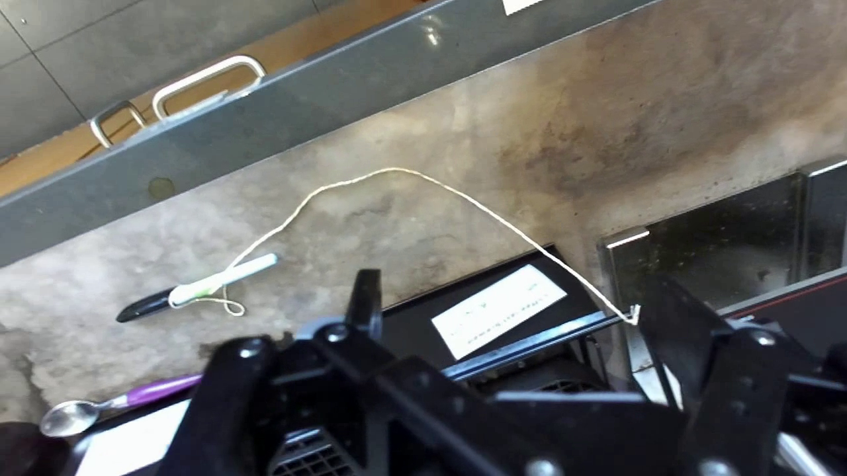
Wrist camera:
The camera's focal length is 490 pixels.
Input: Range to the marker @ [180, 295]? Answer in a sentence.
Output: From the viewpoint of this photo, the marker @ [180, 295] is 0.392 meters away.
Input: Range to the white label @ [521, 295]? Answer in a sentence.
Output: From the viewpoint of this photo, the white label @ [521, 295] is 0.380 meters away.
